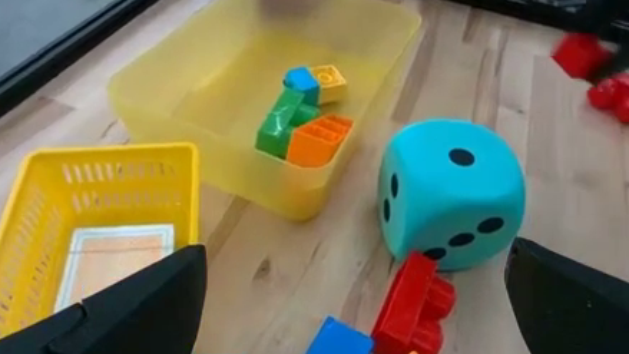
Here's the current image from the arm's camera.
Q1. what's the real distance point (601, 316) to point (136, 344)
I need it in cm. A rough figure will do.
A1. 8cm

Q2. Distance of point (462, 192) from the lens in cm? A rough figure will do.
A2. 28cm

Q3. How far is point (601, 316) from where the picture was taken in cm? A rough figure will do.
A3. 7cm

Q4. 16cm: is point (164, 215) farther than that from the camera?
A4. yes

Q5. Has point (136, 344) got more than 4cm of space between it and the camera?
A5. yes

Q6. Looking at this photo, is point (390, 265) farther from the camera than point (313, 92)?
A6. no

